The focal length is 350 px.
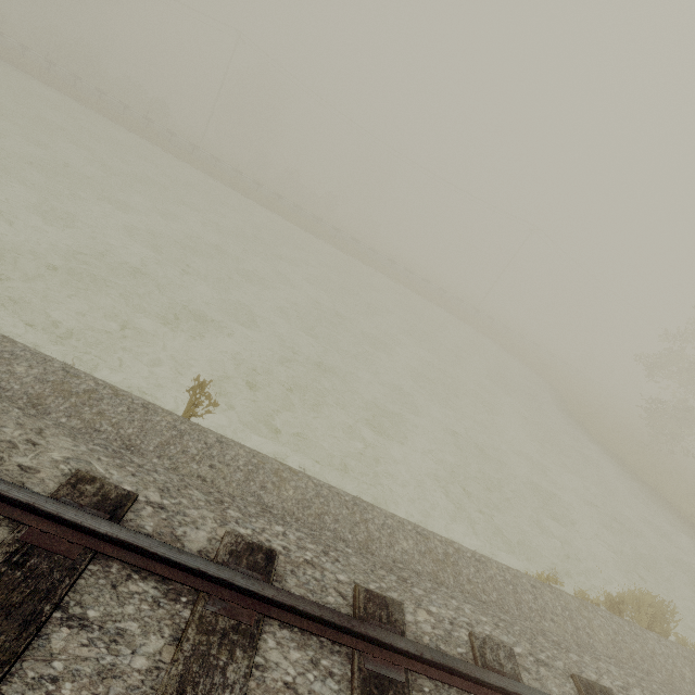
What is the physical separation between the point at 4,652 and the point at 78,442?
172 centimetres

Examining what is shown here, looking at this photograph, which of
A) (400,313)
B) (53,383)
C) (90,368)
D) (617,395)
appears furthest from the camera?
(617,395)

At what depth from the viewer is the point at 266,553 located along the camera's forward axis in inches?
129

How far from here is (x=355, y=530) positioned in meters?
4.32

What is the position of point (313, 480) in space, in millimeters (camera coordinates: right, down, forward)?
(-465, 1808, 4723)

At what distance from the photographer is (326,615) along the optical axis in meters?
2.91

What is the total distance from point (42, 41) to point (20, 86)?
27.7m

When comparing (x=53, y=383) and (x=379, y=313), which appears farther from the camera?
(x=379, y=313)

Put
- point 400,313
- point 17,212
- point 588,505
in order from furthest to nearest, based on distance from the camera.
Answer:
point 400,313 → point 588,505 → point 17,212

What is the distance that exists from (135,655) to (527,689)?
3446mm

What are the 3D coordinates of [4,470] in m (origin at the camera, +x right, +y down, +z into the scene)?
(-2.79, 1.00, 2.83)

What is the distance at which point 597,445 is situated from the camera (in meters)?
17.2

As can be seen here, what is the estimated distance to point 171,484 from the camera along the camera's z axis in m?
3.47

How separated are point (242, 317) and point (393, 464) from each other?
607 cm

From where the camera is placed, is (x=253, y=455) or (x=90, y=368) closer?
(x=253, y=455)

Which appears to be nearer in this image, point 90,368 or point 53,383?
point 53,383

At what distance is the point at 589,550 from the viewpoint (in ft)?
28.7

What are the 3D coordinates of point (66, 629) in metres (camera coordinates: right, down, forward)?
(-1.82, 1.83, 2.26)

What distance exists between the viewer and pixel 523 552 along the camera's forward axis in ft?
24.5

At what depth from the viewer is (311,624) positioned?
2.93m

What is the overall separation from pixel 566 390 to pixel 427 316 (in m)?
11.0
